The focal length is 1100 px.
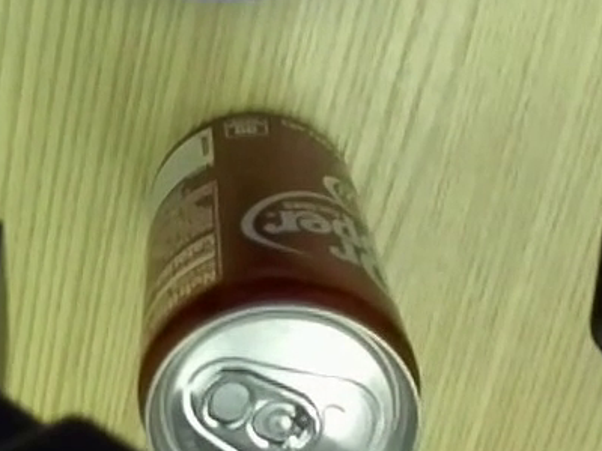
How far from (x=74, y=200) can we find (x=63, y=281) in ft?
0.088

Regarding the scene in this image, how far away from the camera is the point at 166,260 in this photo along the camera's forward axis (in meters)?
0.242

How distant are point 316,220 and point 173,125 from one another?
3.04 inches

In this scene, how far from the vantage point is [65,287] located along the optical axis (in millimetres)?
324

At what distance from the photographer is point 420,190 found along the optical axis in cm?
32.1

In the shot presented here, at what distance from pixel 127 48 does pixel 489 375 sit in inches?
5.80

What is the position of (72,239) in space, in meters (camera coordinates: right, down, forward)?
(-0.066, 0.004, 0.317)

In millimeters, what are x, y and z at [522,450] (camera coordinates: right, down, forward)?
(65, 68, 362)

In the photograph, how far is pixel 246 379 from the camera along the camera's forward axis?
0.214 meters

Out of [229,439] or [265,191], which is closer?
[229,439]

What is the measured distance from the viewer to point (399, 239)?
12.89 inches

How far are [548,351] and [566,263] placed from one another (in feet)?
0.095

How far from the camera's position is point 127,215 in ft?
1.037

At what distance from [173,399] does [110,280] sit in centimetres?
11.4

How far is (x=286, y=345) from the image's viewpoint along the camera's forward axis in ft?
0.698

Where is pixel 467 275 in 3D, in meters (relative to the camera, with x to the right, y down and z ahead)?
(0.046, 0.014, 0.334)

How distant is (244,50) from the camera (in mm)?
298

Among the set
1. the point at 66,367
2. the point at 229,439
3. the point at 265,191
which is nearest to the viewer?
the point at 229,439

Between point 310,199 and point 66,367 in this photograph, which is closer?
point 310,199

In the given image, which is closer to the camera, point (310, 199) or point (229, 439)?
point (229, 439)

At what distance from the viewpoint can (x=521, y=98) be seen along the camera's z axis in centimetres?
31.2

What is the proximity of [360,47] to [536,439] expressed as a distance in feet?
0.453

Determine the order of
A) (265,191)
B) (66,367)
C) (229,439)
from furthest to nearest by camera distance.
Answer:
(66,367)
(265,191)
(229,439)
